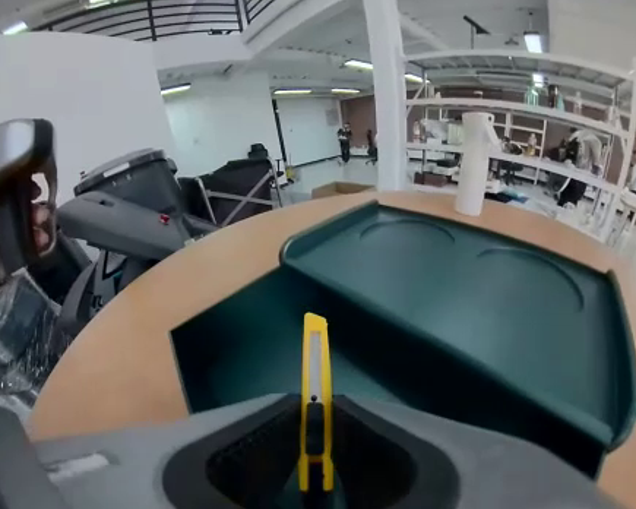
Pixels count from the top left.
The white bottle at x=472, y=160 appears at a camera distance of thirty-five centimetres.
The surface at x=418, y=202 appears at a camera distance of fifty centimetres.
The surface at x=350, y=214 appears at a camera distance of twenty-three centimetres.
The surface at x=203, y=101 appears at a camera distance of three hundred fifty-four centimetres.
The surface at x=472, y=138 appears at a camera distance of thirty-three centimetres.
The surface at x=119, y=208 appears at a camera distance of fifty-two centimetres.
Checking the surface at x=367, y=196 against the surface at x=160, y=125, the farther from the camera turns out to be the surface at x=160, y=125.
